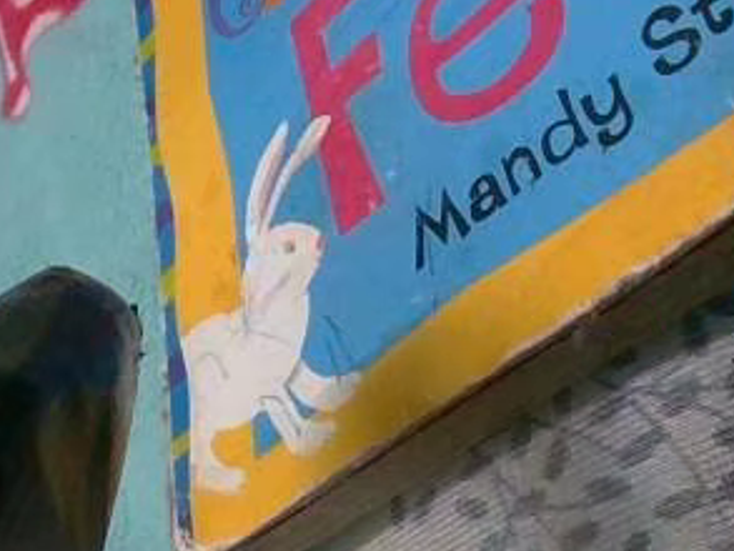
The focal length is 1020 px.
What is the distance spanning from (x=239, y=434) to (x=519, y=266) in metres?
0.052

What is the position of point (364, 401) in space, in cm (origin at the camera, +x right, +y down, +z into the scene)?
(0.0, 1.6, 13.0)

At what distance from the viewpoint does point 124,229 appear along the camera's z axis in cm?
22.1

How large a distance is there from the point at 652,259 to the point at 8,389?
64mm

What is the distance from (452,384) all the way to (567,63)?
1.59 inches

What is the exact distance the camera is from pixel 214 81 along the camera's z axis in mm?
185

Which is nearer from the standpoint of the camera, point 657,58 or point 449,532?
point 657,58

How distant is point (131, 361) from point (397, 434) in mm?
39

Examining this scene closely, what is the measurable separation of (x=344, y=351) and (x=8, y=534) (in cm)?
7.1

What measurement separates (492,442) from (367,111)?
5.1 cm

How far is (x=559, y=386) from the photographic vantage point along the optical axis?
0.403ft

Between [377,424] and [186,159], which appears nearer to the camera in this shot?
[377,424]

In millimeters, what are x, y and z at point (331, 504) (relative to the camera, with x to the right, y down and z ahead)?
(-5, 31, 135)

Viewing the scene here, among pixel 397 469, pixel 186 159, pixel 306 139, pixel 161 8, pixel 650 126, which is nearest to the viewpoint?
pixel 650 126

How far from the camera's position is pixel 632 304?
0.358ft

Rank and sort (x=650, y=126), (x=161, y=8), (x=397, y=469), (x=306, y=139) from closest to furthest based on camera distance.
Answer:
1. (x=650, y=126)
2. (x=397, y=469)
3. (x=306, y=139)
4. (x=161, y=8)

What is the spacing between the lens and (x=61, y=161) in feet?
0.850

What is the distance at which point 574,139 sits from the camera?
0.383 ft

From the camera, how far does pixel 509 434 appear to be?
13.1cm

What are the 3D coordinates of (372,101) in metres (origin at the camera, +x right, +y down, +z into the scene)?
(0.001, -0.025, 0.147)

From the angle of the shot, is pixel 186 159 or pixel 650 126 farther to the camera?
pixel 186 159

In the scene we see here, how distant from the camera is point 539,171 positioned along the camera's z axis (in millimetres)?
119

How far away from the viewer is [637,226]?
107mm
